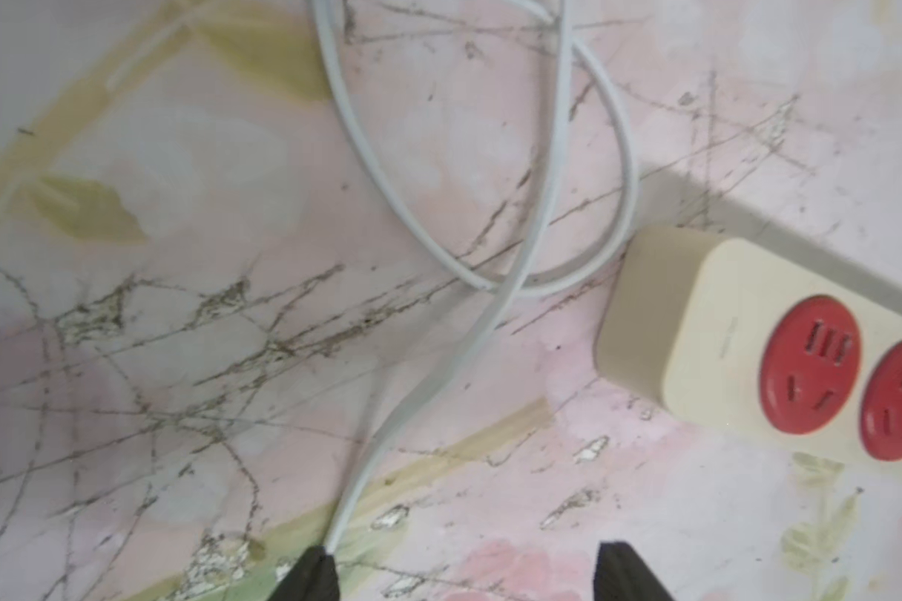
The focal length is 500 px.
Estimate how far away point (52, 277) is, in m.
0.102
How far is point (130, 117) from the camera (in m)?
0.102
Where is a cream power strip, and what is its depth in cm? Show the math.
Position in the image: (776, 359)
Endpoints: (839, 460), (889, 310)
Size in the image = √((889 - 839)² + (460 - 310)²) = 158 px
Real size ≈ 4.5 cm
Distance = focal length · real size / size in the image = 500 · 4.5 / 158 = 14.2 cm
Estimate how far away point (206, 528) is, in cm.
12.1
